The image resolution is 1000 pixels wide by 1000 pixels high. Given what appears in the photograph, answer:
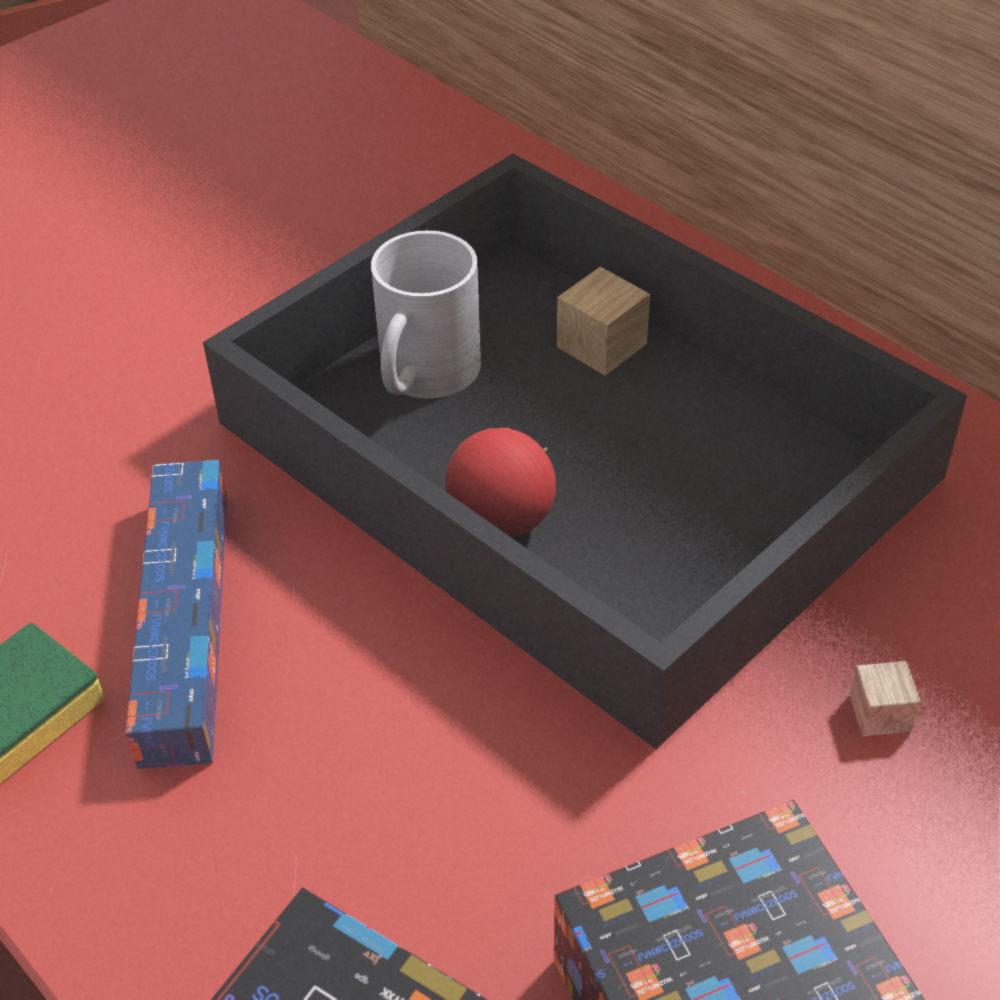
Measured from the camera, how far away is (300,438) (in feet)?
3.279

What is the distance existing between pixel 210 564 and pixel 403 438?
0.603 feet

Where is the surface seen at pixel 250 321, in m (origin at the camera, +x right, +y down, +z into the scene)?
(-0.169, -0.121, 1.040)

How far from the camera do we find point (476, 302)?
3.485 ft

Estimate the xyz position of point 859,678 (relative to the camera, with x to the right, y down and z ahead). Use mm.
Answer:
(207, 103, 884)

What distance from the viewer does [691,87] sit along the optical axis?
140.3 centimetres

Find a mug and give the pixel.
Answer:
[427, 322]

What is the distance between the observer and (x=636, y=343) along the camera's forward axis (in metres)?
1.114

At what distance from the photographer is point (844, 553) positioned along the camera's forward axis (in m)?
0.956

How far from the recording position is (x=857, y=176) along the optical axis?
51.49 inches

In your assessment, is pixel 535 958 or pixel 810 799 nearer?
pixel 535 958

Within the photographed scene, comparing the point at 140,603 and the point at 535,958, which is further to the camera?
the point at 140,603

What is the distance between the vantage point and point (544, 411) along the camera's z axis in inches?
42.47

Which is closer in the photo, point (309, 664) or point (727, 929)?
point (727, 929)

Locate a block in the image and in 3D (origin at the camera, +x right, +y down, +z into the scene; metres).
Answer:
(884, 698), at (0.218, 0.113, 0.871)

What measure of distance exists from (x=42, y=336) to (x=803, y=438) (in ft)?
1.852

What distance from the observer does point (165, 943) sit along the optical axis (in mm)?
808

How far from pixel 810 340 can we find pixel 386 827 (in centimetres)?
43.5

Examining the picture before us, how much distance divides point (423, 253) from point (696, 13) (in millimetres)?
432
